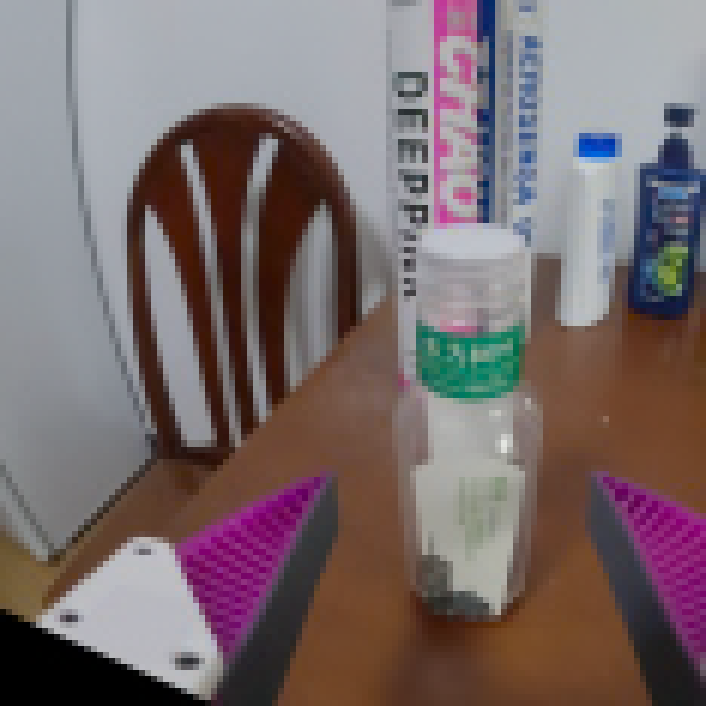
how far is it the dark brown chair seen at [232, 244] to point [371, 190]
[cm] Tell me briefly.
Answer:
Best guess: 22.6 cm.
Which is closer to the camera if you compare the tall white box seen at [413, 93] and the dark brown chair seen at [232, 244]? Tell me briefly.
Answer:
The tall white box is closest.
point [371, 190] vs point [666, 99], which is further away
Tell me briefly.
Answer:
Farther: point [371, 190]
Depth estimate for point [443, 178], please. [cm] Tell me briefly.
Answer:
I'd estimate 34.4 cm.
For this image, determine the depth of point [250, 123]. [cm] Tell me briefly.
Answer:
About 65.7 cm.
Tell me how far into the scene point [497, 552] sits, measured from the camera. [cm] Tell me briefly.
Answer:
Maybe 21.2 cm.
